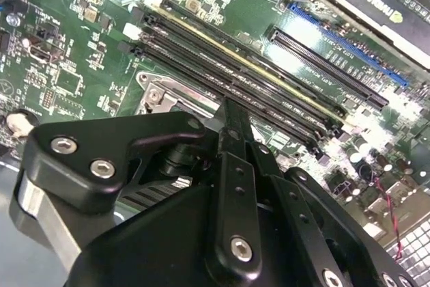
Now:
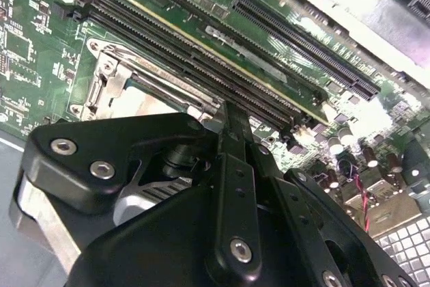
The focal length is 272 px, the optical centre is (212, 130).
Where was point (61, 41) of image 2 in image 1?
[111, 75]
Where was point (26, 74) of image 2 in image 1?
[70, 107]
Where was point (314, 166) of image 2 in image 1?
[335, 177]
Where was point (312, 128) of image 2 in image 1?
[337, 138]
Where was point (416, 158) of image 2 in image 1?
[422, 161]
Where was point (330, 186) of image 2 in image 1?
[353, 193]
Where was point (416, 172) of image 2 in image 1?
[424, 173]
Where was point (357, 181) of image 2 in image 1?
[378, 184]
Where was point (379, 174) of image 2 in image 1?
[393, 178]
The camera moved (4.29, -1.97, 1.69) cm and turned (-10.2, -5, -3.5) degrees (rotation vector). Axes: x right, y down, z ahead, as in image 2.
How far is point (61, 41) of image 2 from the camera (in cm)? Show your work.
In image 1: (111, 75)
Lens distortion: small
Corrected for the turn = (111, 75) rotated by (10.2, 5, 3.5) degrees = (138, 19)
Parallax in x = 138 - 61 = 77 px
Pixels from centre = 138 - 212 = -74 px
Depth = (focal length * move right - pixels from centre * move ahead) / parallax = (272 * 4.29 - (-74) * 1.69) / 77 = (1166.88 - (-125.06)) / 77 = 1291.94 / 77 = 16.8 cm
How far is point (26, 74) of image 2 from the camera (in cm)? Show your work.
In image 1: (70, 107)
Lens distortion: small
Corrected for the turn = (70, 107) rotated by (10.2, 5, 3.5) degrees = (98, 51)
Parallax in x = 98 - 26 = 72 px
Pixels from centre = 98 - 212 = -114 px
Depth = (focal length * move right - pixels from centre * move ahead) / parallax = (272 * 4.29 - (-114) * 1.69) / 72 = (1166.88 - (-192.66)) / 72 = 1359.54 / 72 = 18.9 cm
